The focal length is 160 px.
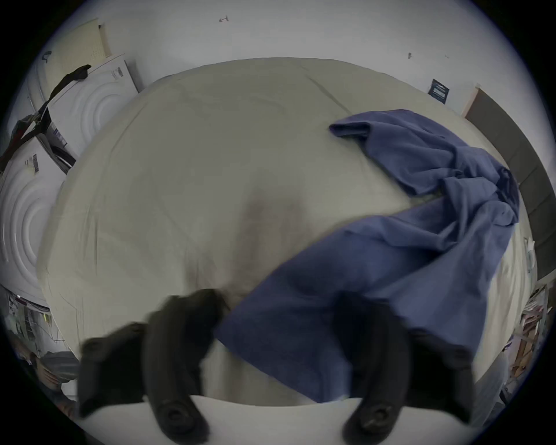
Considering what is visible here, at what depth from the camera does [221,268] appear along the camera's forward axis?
0.11 metres

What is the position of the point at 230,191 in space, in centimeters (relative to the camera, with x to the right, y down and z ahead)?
(-4.0, -2.7, 13.3)

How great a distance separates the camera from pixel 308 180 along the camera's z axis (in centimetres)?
13.5

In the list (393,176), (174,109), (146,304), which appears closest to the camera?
(146,304)

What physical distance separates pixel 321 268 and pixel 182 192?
0.14 m

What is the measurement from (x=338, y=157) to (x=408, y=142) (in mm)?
110

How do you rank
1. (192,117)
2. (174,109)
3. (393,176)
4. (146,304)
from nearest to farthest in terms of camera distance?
1. (146,304)
2. (393,176)
3. (192,117)
4. (174,109)

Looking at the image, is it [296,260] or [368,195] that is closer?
[296,260]

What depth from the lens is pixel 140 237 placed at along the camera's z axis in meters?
0.12

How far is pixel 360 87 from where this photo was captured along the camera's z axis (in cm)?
25.9

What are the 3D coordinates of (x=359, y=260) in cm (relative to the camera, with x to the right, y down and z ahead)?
(5.7, 2.7, 10.5)

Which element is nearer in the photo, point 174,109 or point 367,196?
point 367,196

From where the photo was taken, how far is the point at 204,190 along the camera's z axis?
0.14 meters

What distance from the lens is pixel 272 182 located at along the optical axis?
0.445 feet

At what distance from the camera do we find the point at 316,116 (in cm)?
18.2

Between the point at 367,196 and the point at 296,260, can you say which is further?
the point at 367,196

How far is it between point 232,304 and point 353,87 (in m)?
0.44

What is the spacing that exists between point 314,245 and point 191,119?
0.25 metres

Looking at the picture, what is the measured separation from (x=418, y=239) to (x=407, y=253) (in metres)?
0.02

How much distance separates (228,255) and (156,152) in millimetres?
183

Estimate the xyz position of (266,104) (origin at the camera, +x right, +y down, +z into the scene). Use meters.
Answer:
(-0.017, -0.174, 0.200)

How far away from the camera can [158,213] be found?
0.13 meters

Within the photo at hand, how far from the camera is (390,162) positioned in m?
0.14
